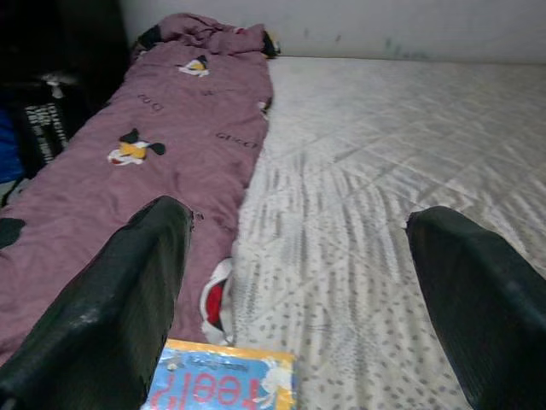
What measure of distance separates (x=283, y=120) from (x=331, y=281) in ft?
1.686

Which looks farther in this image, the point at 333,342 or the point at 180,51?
the point at 180,51

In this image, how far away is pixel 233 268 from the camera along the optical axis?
0.511 meters

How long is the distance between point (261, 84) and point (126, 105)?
36.8cm

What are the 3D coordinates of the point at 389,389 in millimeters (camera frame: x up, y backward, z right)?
(-205, -381, 127)

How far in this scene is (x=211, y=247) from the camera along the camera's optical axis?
0.478 meters

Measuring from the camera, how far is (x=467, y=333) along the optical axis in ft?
0.241

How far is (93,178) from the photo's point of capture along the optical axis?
652 mm

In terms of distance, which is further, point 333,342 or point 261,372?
point 333,342

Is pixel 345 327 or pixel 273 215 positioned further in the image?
pixel 273 215

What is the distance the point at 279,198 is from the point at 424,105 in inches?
23.46

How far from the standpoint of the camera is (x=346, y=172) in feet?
2.322

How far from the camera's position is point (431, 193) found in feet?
2.145

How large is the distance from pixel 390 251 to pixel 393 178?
8.04 inches

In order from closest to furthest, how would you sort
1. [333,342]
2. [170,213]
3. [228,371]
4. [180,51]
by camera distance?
[170,213]
[228,371]
[333,342]
[180,51]

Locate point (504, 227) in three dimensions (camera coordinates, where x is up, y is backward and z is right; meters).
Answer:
(-0.041, -0.582, 0.389)

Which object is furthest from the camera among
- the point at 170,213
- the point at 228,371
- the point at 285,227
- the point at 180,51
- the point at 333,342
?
the point at 180,51

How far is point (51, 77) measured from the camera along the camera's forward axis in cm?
104.1

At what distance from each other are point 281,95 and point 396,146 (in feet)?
1.283

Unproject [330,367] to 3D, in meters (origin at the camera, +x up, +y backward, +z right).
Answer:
(-0.190, -0.399, 0.065)

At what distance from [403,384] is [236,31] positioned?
1.203 metres

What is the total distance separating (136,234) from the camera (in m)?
0.072

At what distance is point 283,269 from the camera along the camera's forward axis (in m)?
0.511
